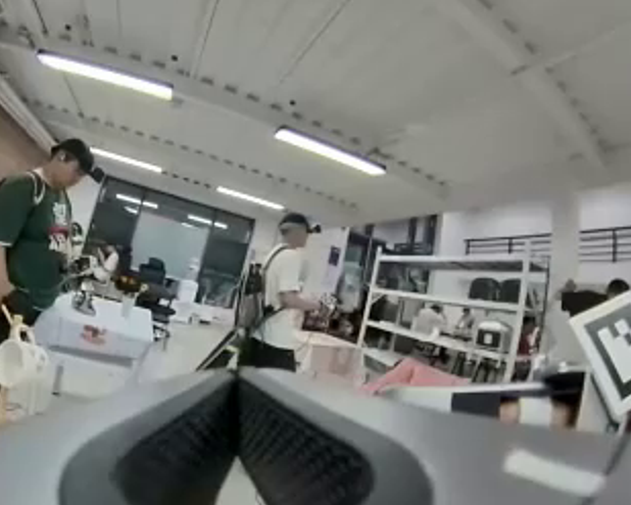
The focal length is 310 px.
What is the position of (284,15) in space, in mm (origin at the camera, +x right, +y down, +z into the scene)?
(-123, -1588, 1729)

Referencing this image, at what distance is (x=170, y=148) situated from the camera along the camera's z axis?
166.99 inches

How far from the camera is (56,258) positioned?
1.087 meters

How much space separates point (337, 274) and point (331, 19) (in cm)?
420.6

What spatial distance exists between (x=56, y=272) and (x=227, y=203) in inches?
163.03

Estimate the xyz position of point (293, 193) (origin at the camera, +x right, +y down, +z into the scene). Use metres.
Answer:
(-0.359, -1.000, 5.138)

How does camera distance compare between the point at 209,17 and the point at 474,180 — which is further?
the point at 474,180

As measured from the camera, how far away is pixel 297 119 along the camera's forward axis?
302.5 centimetres

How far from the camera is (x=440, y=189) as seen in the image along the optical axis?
13.255 ft

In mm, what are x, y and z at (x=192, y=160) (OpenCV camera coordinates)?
(-1896, -1464, 4419)

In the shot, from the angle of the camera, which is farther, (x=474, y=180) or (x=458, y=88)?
(x=474, y=180)

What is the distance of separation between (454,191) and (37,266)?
443.1cm

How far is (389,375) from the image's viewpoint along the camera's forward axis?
2454mm

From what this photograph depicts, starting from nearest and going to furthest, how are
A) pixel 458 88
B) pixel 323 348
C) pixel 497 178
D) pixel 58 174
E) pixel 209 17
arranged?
pixel 58 174, pixel 209 17, pixel 458 88, pixel 323 348, pixel 497 178

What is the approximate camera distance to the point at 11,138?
2753mm

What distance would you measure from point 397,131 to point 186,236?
148.24 inches

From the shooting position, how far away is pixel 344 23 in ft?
5.798

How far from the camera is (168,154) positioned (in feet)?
13.905

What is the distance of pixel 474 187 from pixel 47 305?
14.838 feet

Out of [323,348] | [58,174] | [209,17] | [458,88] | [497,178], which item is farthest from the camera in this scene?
[497,178]

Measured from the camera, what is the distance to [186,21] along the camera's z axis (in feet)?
5.798

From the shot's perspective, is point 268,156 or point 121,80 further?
point 268,156

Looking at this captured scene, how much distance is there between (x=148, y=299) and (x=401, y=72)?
4.230 meters
